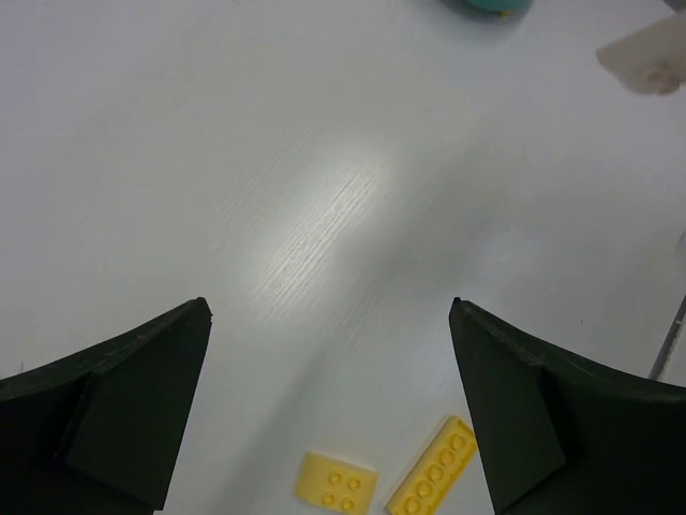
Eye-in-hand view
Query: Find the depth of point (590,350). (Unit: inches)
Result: 16.3 inches
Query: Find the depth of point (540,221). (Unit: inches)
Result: 16.7 inches
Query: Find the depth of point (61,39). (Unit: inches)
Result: 13.7 inches
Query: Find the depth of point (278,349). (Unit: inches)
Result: 13.7 inches
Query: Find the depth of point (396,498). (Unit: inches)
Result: 13.5 inches
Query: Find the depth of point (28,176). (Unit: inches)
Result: 12.8 inches
